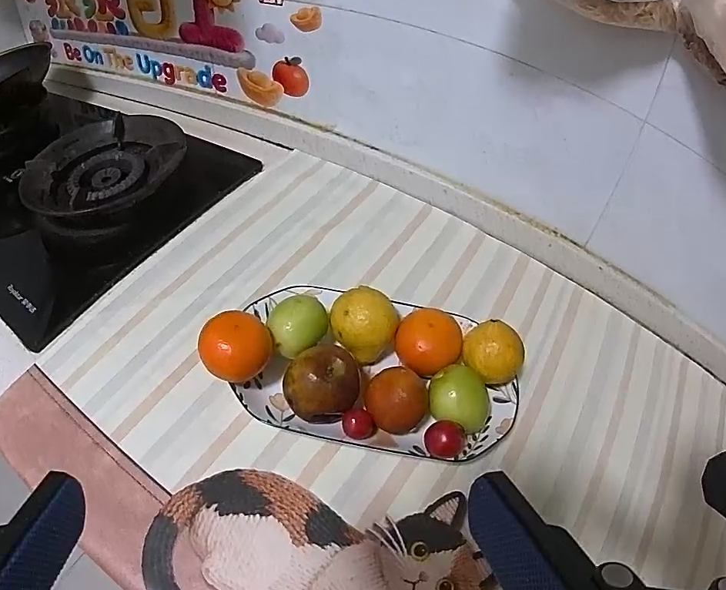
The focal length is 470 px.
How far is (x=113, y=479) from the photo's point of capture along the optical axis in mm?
349

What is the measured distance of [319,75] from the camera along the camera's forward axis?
0.589 meters

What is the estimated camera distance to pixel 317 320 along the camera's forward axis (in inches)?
16.58

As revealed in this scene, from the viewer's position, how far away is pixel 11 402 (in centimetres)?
37.5

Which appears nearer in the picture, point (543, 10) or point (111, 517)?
point (111, 517)

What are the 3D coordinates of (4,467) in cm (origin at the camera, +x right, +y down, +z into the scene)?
(-100.1, 48.3, 98.8)

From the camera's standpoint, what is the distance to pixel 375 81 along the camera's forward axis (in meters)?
0.554

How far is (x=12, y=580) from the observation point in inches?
2.28

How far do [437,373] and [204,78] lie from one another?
23.47 inches

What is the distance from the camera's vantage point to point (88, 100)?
2.602 feet

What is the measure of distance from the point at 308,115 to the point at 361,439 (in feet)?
1.532

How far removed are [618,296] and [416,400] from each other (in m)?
0.343

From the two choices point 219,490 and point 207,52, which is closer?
point 219,490

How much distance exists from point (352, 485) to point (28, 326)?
1.285ft

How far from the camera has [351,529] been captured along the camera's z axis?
0.354 metres

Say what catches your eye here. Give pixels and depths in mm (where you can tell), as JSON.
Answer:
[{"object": "gas stove", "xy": [86, 199]}, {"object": "oval patterned plate", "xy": [483, 446], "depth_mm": 388}, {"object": "dark red apple", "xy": [321, 382], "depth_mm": 371}, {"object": "cat-shaped mat", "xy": [317, 554], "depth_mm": 337}]

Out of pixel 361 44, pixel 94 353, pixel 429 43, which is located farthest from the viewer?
pixel 361 44

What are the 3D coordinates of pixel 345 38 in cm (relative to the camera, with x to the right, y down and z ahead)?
(-0.9, -31.9, 53.0)
